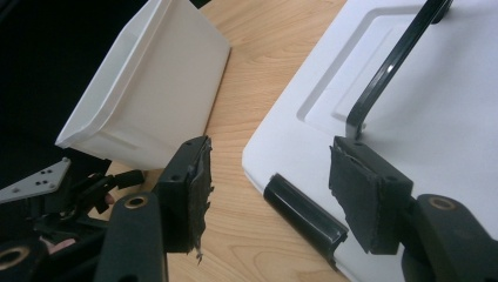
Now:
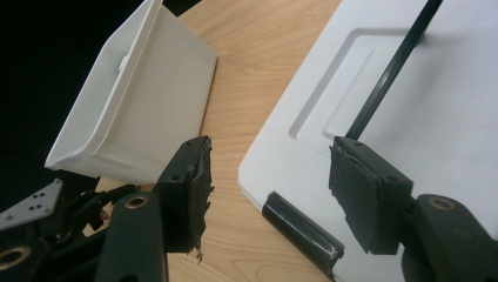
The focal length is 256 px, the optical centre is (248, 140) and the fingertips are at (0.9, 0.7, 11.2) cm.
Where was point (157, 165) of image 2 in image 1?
[165, 148]
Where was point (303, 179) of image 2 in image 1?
[308, 161]
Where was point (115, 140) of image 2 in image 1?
[122, 118]
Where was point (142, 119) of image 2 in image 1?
[151, 100]
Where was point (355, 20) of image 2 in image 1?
[372, 2]
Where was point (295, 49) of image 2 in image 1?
[309, 36]
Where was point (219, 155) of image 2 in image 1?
[226, 141]
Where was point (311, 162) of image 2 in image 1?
[318, 144]
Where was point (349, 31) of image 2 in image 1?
[366, 11]
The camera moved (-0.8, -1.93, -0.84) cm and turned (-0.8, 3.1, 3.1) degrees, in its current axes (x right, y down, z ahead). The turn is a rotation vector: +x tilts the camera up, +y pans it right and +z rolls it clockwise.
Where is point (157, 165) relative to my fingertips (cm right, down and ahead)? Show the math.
Match in image 1: (165, 148)
Lens distortion: small
Without the rotation = (165, 148) rotated by (0.8, -3.1, -3.1) degrees = (150, 149)
Disparity in y = 149 − 165 = -16 px
Pixels from centre = 149 − 140 = 9 px
Depth = (focal length × move down − pixels from centre × move ahead) / disparity = (256 × (-1.93) − 9 × (-0.84)) / (-16) = (-494.08 − (-7.56)) / (-16) = -486.52 / (-16) = 30.4 cm
Right of the camera = (x − centre x) × depth / focal length = (157 − 248) × 30.4 / 256 = -10.8 cm
Down from the camera = (y − centre y) × depth / focal length = (165 − 140) × 30.4 / 256 = 3.0 cm
From the fingertips = (right, down, depth) − fingertips = (-10.8, 3.0, 30.4) − (0.9, 0.7, 11.2) = (-11.7, 2.3, 19.2) cm
Between the fingers? no
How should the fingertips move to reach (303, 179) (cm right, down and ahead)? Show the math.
Match in image 1: (308, 161)
Lens distortion: small
Without the rotation = (308, 161) rotated by (0.8, -3.1, -3.1) degrees = (294, 154)
Disparity in y = 154 − 179 = -25 px
Pixels from centre = 154 − 140 = 14 px
Depth = (focal length × move down − pixels from centre × move ahead) / disparity = (256 × (-1.93) − 14 × (-0.84)) / (-25) = (-494.08 − (-11.76)) / (-25) = -482.32 / (-25) = 19.3 cm
Right of the camera = (x − centre x) × depth / focal length = (303 − 248) × 19.3 / 256 = 4.1 cm
Down from the camera = (y − centre y) × depth / focal length = (179 − 140) × 19.3 / 256 = 2.9 cm
From the fingertips = (right, down, depth) − fingertips = (4.1, 2.9, 19.3) − (0.9, 0.7, 11.2) = (3.2, 2.2, 8.1) cm
Between the fingers? no
